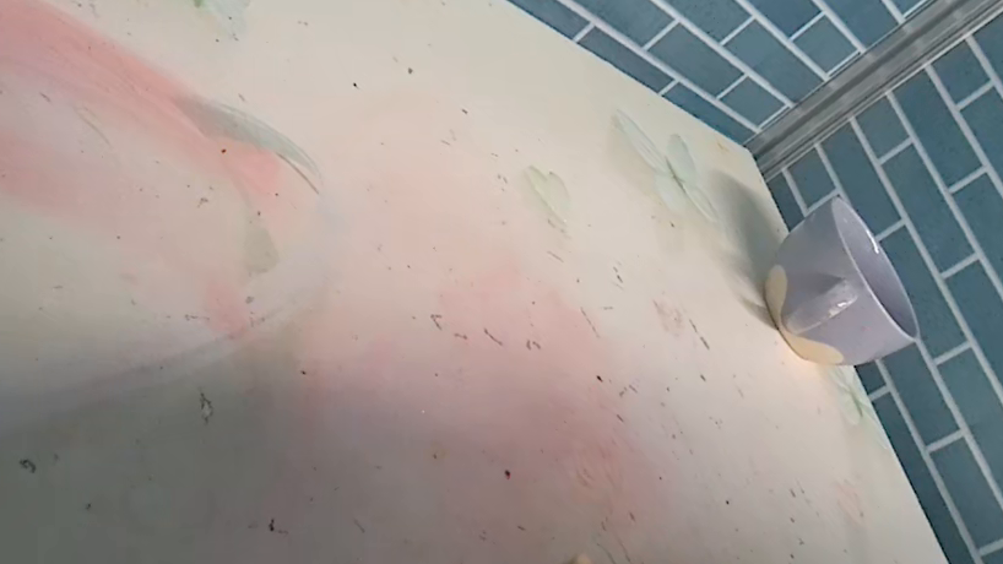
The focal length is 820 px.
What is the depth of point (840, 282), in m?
0.56
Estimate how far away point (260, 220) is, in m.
0.28
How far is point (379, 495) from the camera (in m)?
0.27
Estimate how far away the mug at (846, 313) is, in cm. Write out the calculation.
Real span ~ 10.7 cm
Edges: (791, 231), (876, 358)
Span in the image = sqrt((876 - 791)**2 + (358 - 231)**2) = 153 px
Distance = focal length * real span / span in the image = 820 * 10.7 / 153 = 57.3 cm
